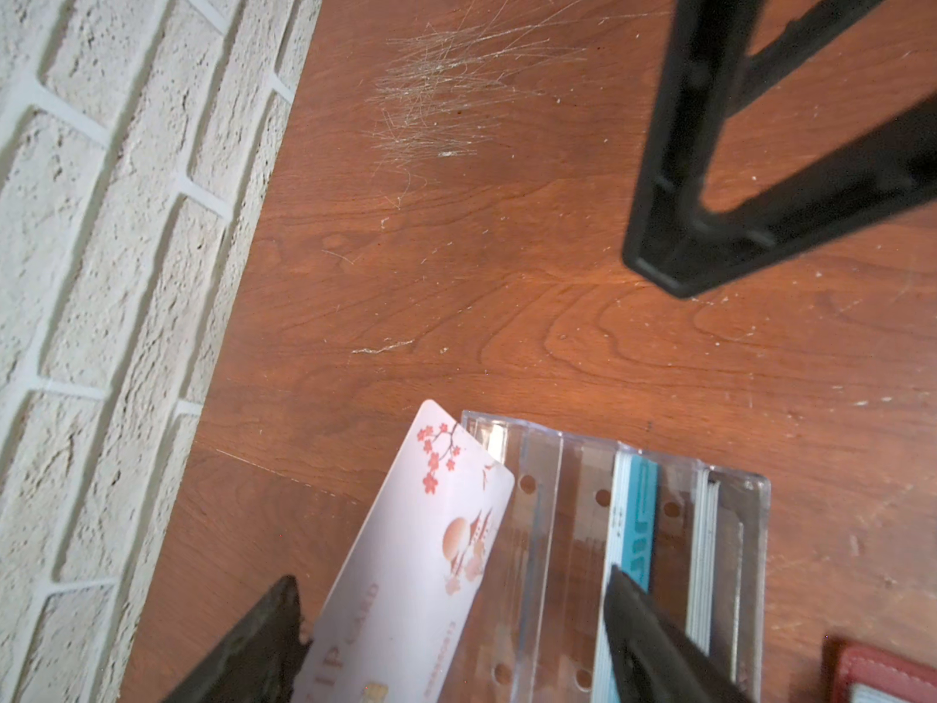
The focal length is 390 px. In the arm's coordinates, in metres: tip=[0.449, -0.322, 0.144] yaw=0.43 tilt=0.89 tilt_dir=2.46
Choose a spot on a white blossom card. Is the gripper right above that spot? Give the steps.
White blossom card: pixel (419, 548)
Where the gripper would land: (494, 573)
Offset right in the picture ≈ -0.014 m
Offset up in the picture ≈ 0.008 m
Picture right, in the arm's axes = (cos(yaw), sin(yaw)) = (cos(0.43), sin(0.43)) = (0.909, 0.417)
Picture up, in the arm's axes = (-sin(yaw), cos(yaw)) = (-0.417, 0.909)
Move = offset right × picture right + offset up × picture up = -0.014 × (0.909, 0.417) + 0.008 × (-0.417, 0.909) = (-0.016, 0.001) m
Goal = tip + move = (0.449, -0.322) + (-0.016, 0.001) = (0.433, -0.321) m
Length of the move = √((-0.016)² + 0.001²) = 0.016 m
Lined up (within 0.02 m)? 0.016 < 0.02, so yes
